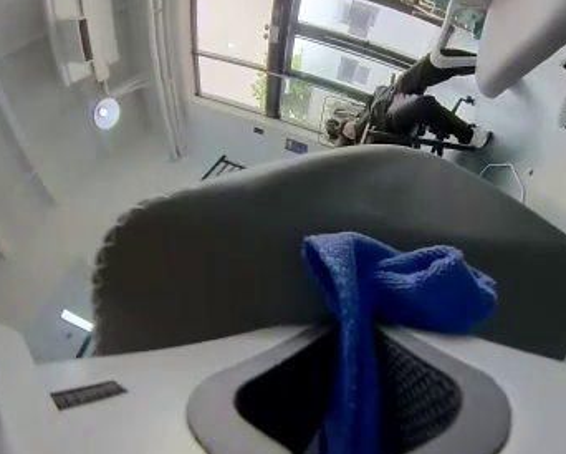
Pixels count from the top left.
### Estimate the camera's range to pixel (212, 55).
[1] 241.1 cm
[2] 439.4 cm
2

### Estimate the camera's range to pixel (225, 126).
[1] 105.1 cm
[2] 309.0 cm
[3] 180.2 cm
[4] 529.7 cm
4

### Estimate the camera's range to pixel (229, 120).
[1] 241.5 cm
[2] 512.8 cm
2

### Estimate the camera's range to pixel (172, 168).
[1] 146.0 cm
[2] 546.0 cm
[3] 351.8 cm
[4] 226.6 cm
2

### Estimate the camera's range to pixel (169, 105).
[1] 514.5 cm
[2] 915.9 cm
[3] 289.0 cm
1

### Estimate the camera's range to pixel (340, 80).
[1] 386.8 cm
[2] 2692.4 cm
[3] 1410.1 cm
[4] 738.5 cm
1

